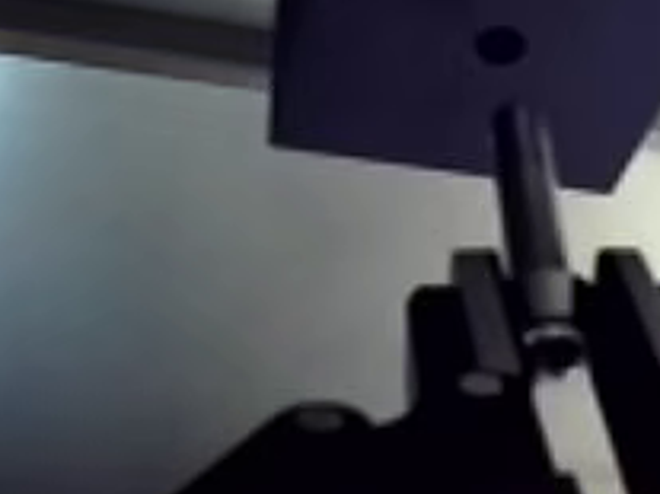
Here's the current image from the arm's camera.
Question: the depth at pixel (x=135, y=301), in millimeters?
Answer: ~397 millimeters

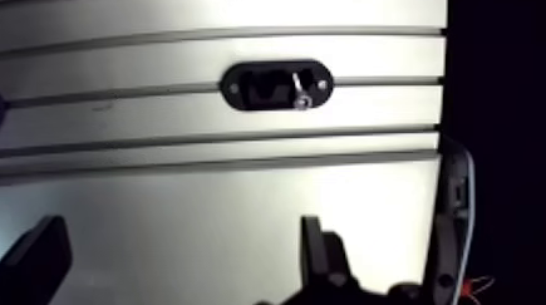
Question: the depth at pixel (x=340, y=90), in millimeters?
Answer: ~458 millimeters

